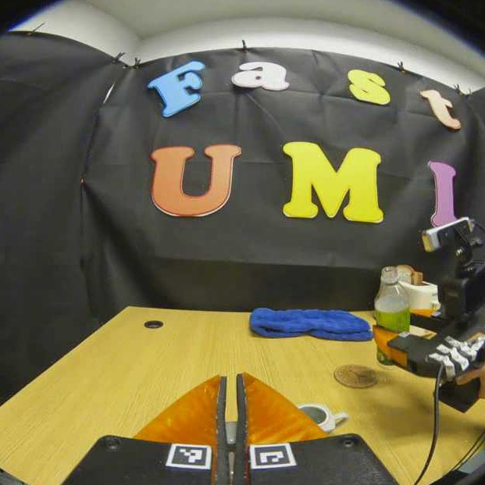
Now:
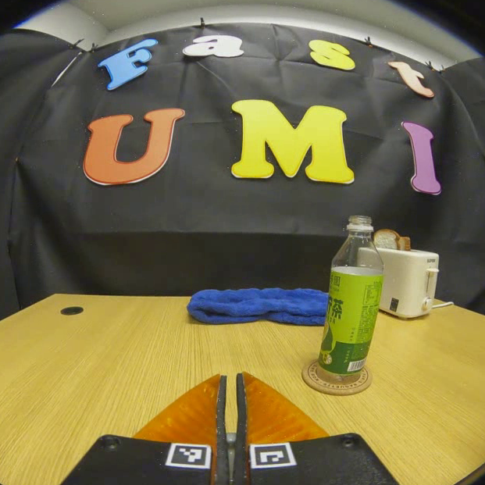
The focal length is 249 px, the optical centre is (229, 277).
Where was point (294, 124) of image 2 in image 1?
[335, 167]
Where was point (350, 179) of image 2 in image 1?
[379, 218]
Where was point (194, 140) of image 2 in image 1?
[250, 178]
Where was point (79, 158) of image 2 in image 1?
[147, 188]
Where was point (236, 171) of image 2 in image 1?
[287, 211]
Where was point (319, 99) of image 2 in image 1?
[357, 140]
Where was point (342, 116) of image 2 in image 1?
[377, 158]
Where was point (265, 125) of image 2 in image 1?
[311, 168]
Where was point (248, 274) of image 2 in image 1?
[293, 296]
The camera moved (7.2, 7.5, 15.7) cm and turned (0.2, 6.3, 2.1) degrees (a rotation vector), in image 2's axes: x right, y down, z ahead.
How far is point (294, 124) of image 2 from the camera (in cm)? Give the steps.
Same point in image 1: (335, 167)
Lens distortion: too large to triangulate
Depth ~ 56.2 cm
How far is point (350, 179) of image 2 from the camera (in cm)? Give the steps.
Same point in image 1: (379, 218)
Lens distortion: too large to triangulate
Depth ~ 58.0 cm
